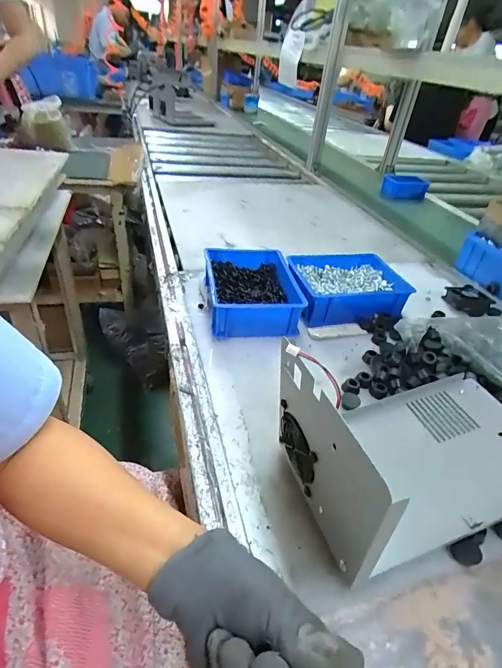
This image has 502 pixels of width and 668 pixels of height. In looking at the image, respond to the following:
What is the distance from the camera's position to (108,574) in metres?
0.385

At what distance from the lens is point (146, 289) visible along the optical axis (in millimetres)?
1987

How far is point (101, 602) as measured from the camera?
361 mm

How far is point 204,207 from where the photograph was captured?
1.029 meters

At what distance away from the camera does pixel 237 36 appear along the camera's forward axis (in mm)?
1818

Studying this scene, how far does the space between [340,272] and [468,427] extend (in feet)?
1.240

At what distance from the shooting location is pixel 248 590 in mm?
238

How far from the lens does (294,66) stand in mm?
1172

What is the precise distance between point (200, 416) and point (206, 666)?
0.248 meters

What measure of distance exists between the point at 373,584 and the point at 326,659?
0.139 meters

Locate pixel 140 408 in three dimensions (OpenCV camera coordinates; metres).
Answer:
(-0.467, 0.314, 1.545)

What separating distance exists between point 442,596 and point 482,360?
11.42 inches

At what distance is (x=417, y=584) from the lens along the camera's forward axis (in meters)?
0.327

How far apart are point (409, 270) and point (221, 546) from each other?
0.802 m

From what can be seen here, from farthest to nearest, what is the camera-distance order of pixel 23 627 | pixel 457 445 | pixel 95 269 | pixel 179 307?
pixel 95 269 > pixel 179 307 > pixel 457 445 > pixel 23 627

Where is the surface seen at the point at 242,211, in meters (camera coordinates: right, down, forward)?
(-0.024, -0.351, 1.059)

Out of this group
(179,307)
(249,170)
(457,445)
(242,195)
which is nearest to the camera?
(457,445)

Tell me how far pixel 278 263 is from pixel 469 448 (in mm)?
413

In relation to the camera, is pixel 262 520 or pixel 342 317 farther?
pixel 342 317

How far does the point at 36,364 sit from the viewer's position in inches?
12.44

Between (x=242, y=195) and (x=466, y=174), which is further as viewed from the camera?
(x=466, y=174)

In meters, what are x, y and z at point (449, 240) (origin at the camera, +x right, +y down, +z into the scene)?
(0.647, -0.305, 1.205)
